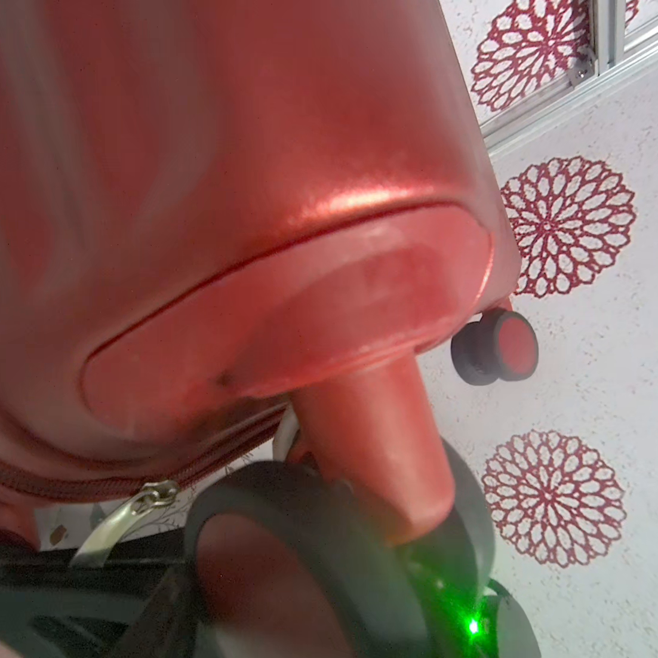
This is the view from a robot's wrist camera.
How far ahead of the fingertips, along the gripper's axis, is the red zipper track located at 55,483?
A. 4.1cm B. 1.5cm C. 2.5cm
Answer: A
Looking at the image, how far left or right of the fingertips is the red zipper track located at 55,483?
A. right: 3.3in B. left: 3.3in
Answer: B
